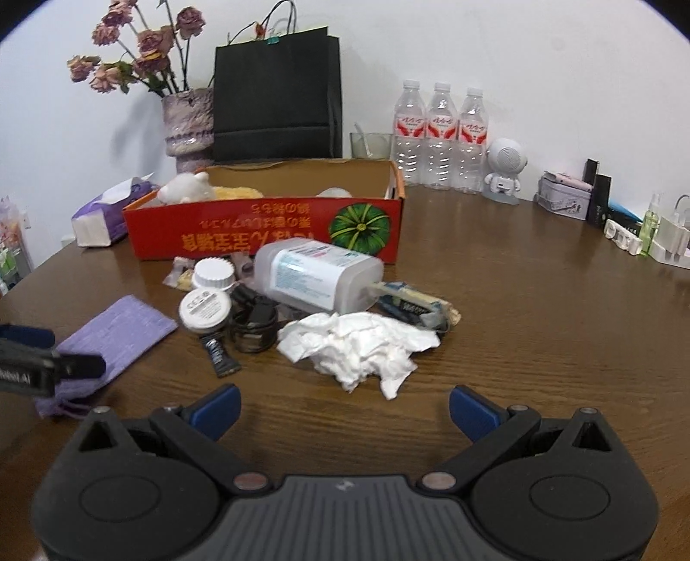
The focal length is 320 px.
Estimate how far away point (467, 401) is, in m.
0.12
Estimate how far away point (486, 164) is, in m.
0.56
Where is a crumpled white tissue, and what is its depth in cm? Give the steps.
Pixel: (358, 345)
Endpoints: (347, 392), (365, 310)
Size in pixels = √((365 − 347)² + (392 − 310)²) = 84 px
Actual size ≈ 5.3 cm
Distance = focal length × actual size ÷ size in pixels = 320 × 5.3 ÷ 84 = 20.2 cm
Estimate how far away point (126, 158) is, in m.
0.71
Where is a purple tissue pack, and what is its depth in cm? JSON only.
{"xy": [108, 212], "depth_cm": 37.5}
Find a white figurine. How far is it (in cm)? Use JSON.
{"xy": [507, 173], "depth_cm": 53.6}
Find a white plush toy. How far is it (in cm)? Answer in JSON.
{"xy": [188, 188], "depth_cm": 29.8}
